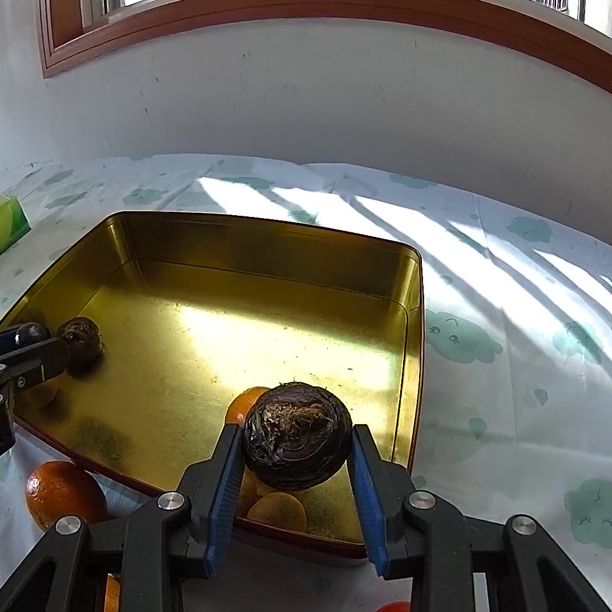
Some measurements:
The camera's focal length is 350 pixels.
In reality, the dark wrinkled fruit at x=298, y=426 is 3 centimeters wide.
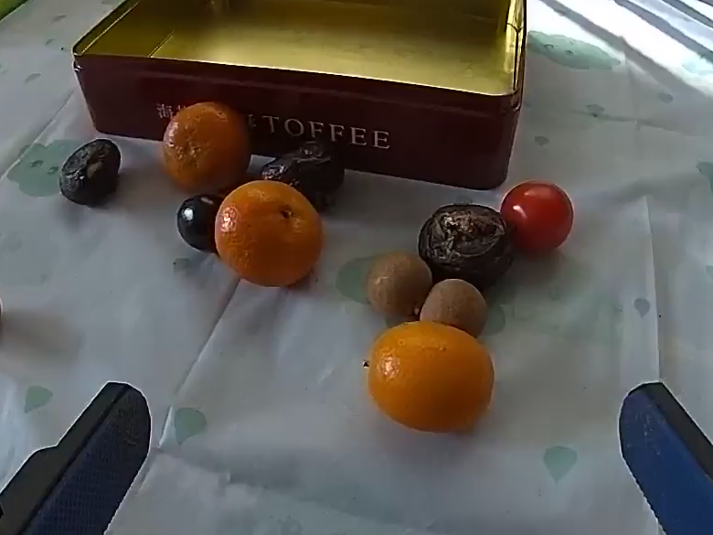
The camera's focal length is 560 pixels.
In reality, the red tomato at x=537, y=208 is 3 centimeters wide.
